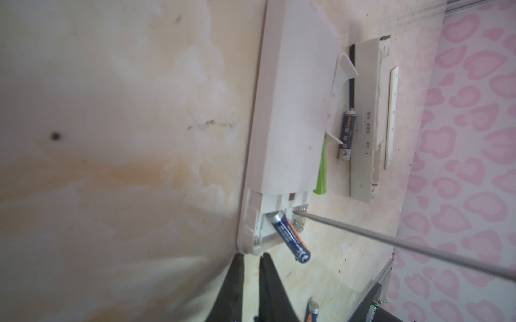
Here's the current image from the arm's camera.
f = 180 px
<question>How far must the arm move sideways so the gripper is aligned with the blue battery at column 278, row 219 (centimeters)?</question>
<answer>1.6 cm right</answer>
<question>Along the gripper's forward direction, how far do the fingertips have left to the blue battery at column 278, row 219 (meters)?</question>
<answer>0.012 m</answer>
